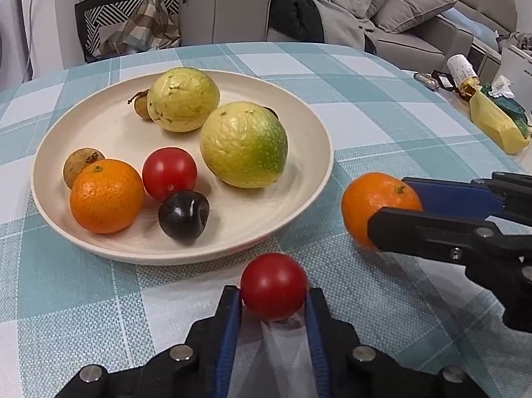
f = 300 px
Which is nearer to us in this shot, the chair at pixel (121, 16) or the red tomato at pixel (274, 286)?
The red tomato is the nearer one.
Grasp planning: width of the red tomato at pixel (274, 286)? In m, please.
About 0.027 metres across.
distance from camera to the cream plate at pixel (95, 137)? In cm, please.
Approximately 19.4 centimetres.
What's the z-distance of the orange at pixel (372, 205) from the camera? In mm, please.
Around 127 millimetres.
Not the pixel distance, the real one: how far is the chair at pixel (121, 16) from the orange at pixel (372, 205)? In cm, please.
Best guess: 155.6 centimetres.
